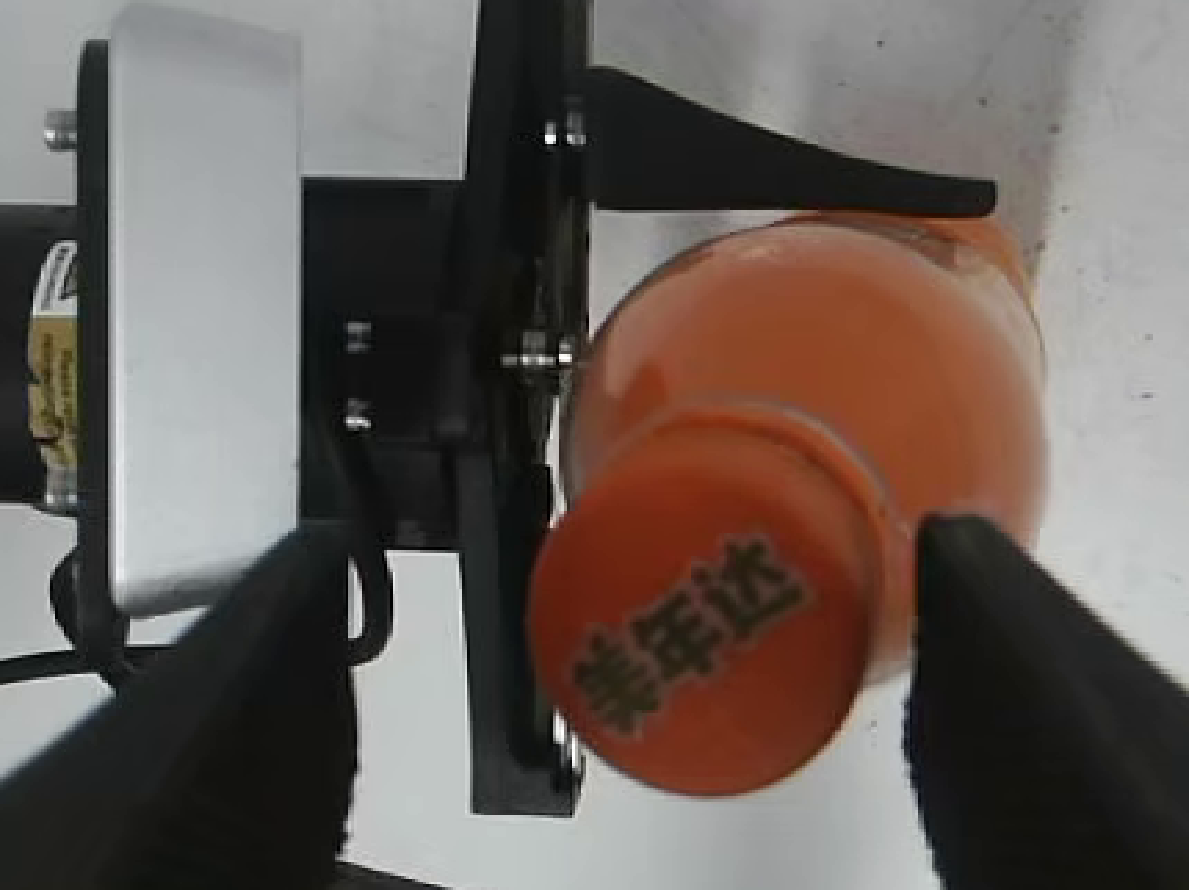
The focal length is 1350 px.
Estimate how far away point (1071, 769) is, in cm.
8.3
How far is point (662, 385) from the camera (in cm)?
15.7
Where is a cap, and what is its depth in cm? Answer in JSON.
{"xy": [706, 581], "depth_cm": 11.1}
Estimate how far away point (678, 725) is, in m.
0.112
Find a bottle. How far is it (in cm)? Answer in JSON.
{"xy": [817, 382], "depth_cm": 14.9}
